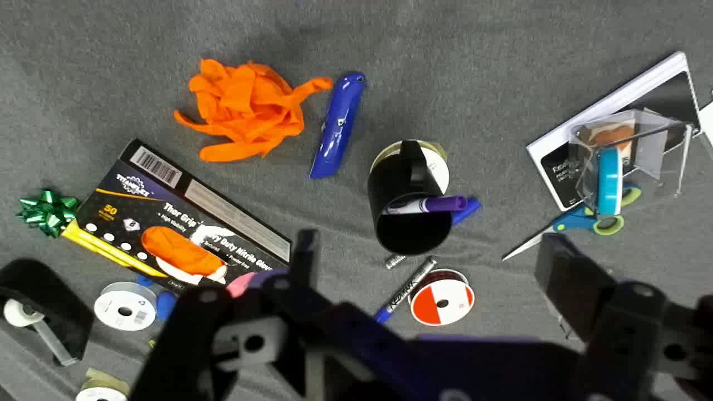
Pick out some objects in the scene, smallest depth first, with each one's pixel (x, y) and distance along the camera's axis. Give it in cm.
1. purple marker: [451, 203]; 38.5 cm
2. orange nitrile glove: [250, 104]; 42.2 cm
3. black mug: [405, 176]; 43.2 cm
4. ribbon spool: [610, 175]; 44.7 cm
5. blue utility knife: [342, 110]; 47.7 cm
6. orange nitrile glove: [164, 243]; 49.7 cm
7. white black notebook: [665, 89]; 50.2 cm
8. ribbon spool: [436, 157]; 51.3 cm
9. green gift bow: [50, 213]; 51.3 cm
10. clear plastic container: [647, 151]; 51.7 cm
11. blue marker: [473, 205]; 57.7 cm
12. ribbon spool: [121, 306]; 60.0 cm
13. scissors: [581, 216]; 60.5 cm
14. ribbon spool: [444, 297]; 64.3 cm
15. blue marker: [385, 312]; 67.8 cm

